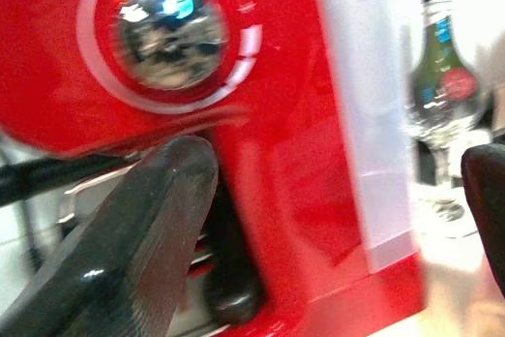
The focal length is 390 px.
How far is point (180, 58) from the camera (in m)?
0.166
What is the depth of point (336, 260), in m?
0.248
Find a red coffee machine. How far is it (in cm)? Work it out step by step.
Position in the image: (231, 25)
Edges: (9, 134), (402, 108)
Size in pixels = sqrt((402 - 9)^2 + (134 - 108)^2) = 394 px
Actual size ≈ 19.6 cm
Depth = focal length * actual size / size in pixels = 390 * 19.6 / 394 = 19.4 cm
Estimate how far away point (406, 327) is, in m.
0.288
